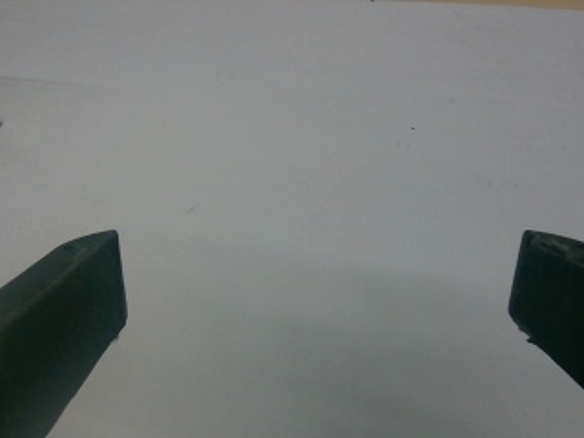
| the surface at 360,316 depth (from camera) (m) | 0.164 |
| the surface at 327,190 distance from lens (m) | 0.206 |
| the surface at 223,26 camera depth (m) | 0.321 |
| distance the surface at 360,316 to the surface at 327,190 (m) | 0.070 |
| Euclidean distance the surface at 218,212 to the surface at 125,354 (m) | 0.079 |
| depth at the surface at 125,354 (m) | 0.160 |
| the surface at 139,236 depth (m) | 0.197 |
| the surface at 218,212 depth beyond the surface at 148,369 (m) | 0.047 |
